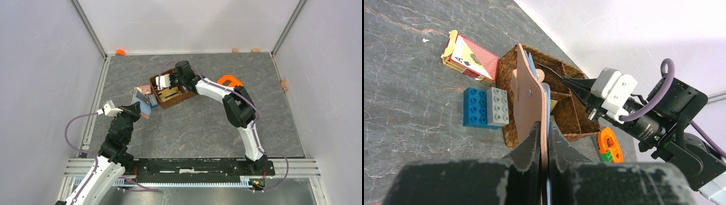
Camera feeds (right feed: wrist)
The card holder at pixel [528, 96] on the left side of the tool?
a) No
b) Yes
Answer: b) Yes
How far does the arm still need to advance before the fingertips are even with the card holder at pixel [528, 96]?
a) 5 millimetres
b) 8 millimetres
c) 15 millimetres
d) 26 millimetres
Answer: d) 26 millimetres
